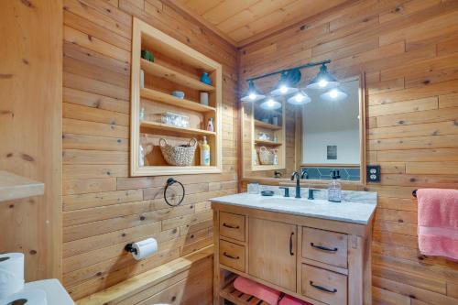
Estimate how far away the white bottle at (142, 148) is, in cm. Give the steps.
Edges: (142, 134), (141, 166)
Physical size ≈ 24.6 cm
Size in pixels = sqrt((142 - 141)^2 + (166 - 134)^2) = 32 px
Focal length ≈ 230 px
Depth = focal length * physical size / size in pixels = 230 * 24.6 / 32 = 176.8 cm
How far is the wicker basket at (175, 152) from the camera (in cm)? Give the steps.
Edges: (158, 145), (197, 145)
Physical size ≈ 31.9 cm
Size in pixels = 197 - 158 = 39 px
Depth = focal length * physical size / size in pixels = 230 * 31.9 / 39 = 188.1 cm
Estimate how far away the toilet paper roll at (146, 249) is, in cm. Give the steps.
Edges: (131, 253), (158, 244)
Physical size ≈ 18.8 cm
Size in pixels = sqrt((158 - 131)^2 + (253 - 244)^2) = 28 px
Depth = focal length * physical size / size in pixels = 230 * 18.8 / 28 = 154.4 cm
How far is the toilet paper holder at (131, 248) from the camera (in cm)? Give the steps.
Edges: (123, 249), (137, 249)
Physical size ≈ 9.0 cm
Size in pixels = 137 - 123 = 14 px
Depth = focal length * physical size / size in pixels = 230 * 9.0 / 14 = 147.9 cm
